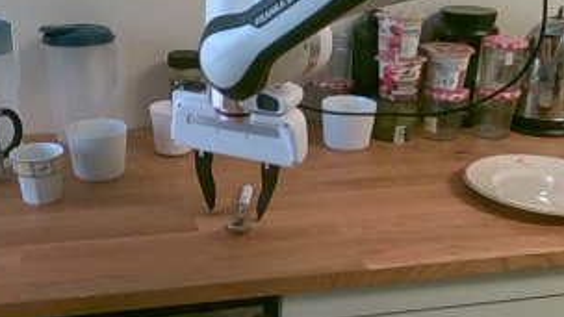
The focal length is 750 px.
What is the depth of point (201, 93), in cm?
104.9
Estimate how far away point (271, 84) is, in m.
0.872
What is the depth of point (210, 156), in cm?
108.6
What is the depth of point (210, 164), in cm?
109.1
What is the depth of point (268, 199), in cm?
107.0
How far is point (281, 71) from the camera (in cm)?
86.6
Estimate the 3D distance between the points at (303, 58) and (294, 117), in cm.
11.9
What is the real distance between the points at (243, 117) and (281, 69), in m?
0.156
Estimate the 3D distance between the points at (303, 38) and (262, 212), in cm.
34.6
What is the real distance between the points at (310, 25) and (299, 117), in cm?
24.2
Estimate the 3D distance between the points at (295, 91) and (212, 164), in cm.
17.4
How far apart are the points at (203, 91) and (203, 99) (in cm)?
1.3
